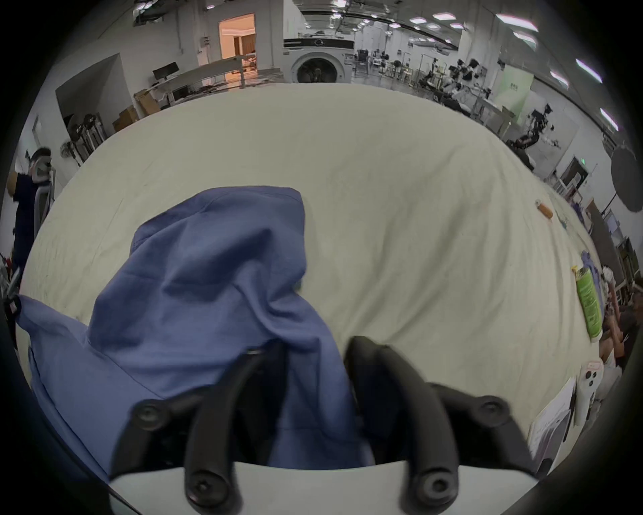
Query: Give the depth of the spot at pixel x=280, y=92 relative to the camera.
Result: 36.3 cm
